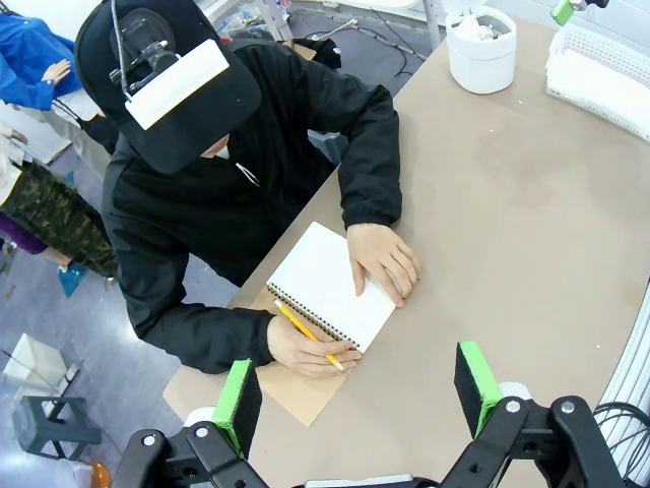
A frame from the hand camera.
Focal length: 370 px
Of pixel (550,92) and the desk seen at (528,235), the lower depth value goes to the desk seen at (528,235).
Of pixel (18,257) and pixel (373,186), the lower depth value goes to pixel (373,186).
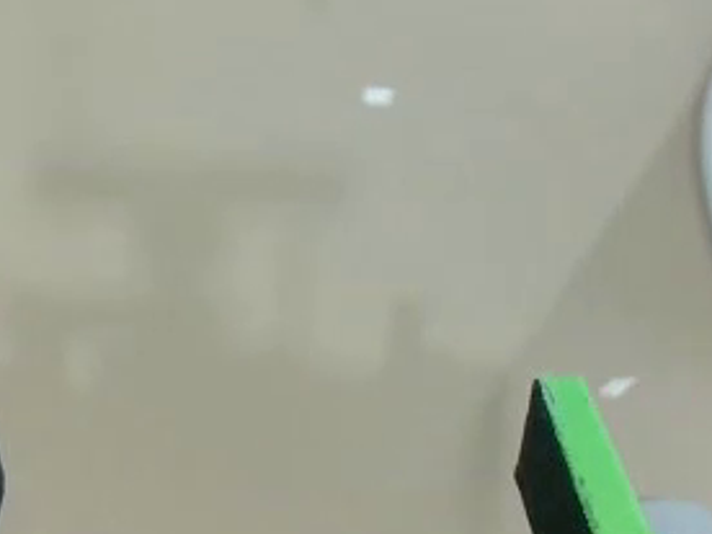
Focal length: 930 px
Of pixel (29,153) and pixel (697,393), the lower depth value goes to pixel (29,153).
